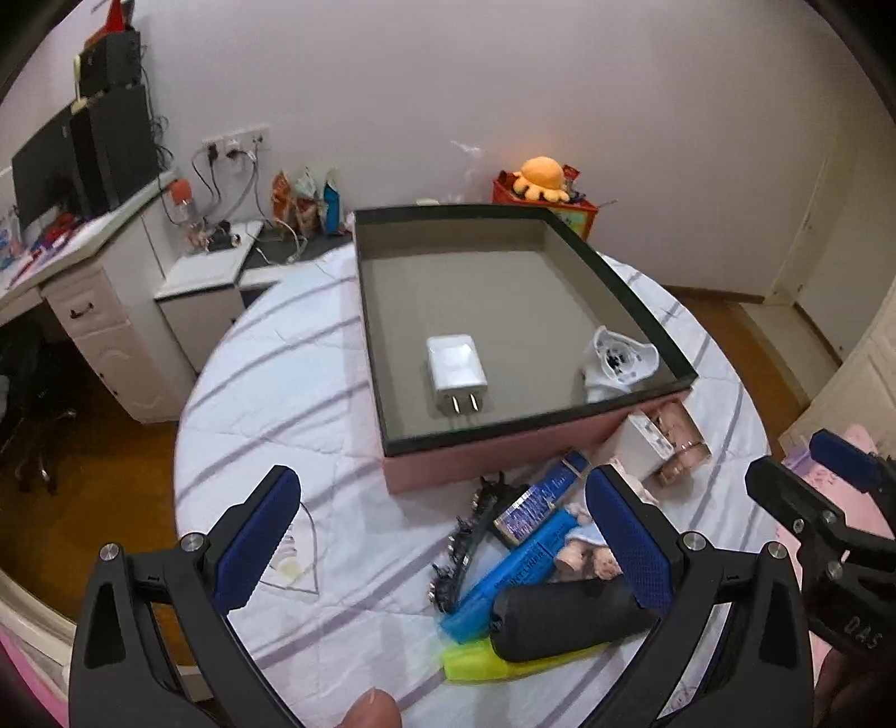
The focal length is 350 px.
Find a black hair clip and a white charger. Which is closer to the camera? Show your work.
Black hair clip: pixel (493, 496), depth ≈ 19.8 cm
White charger: pixel (455, 367), depth ≈ 24.5 cm
Comparison: 19.8 < 24.5
Answer: black hair clip
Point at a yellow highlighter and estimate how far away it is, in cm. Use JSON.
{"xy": [474, 661], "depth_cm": 12.7}
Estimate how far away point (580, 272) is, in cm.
34.4
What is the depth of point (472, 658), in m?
0.128
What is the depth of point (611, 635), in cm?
12.8
